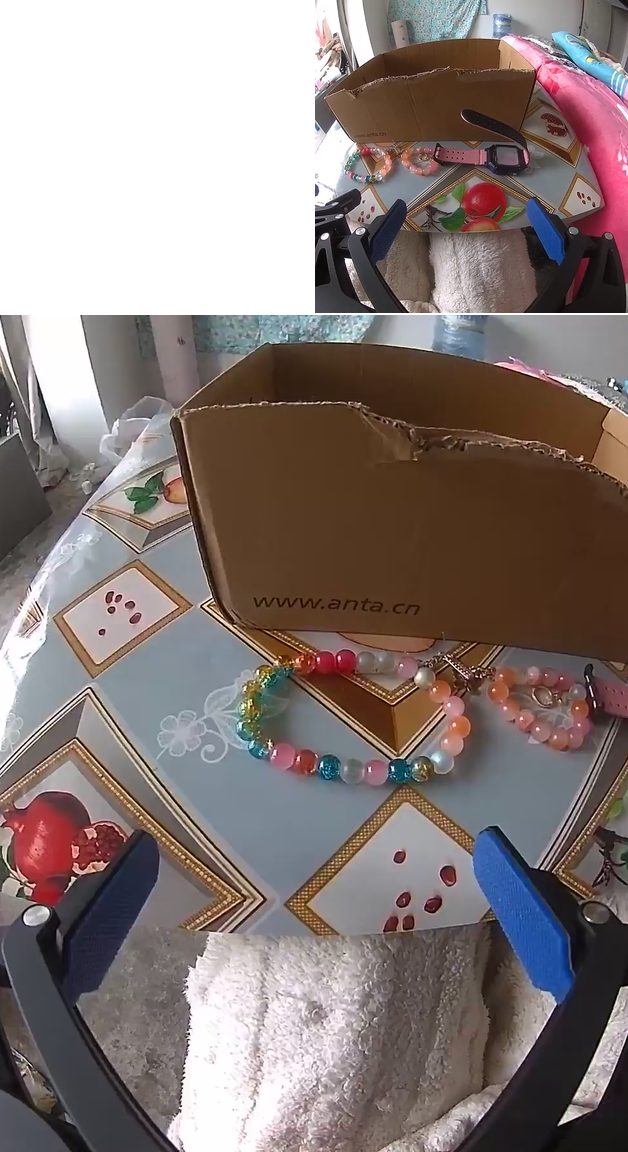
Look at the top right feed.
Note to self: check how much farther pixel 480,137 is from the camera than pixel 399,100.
2.3 inches
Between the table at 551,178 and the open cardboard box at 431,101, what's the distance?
7.0 inches
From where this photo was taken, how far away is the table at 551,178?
6.8 inches
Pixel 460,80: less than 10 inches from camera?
yes
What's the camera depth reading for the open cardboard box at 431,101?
6.3 inches
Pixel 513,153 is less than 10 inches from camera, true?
yes
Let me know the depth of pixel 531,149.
7.9 inches
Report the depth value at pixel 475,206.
6.1 inches
